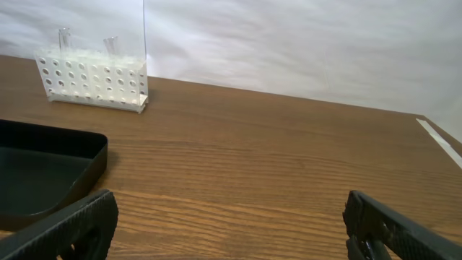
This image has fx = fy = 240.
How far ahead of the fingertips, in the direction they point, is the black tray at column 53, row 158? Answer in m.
0.167 meters.
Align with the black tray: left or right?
Left.
